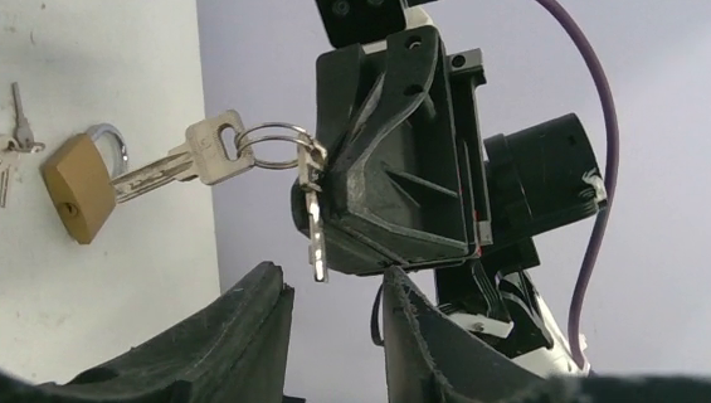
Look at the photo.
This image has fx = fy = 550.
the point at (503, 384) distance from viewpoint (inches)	2.8
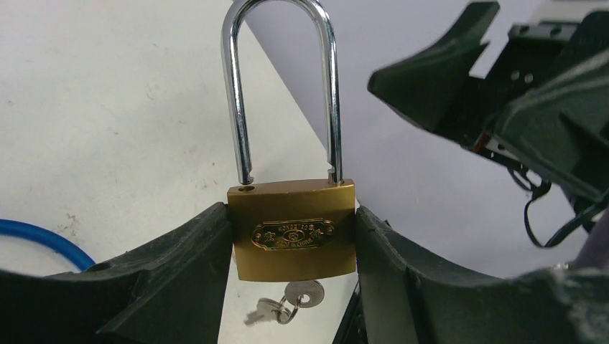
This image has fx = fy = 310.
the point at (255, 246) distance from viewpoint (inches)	5.2
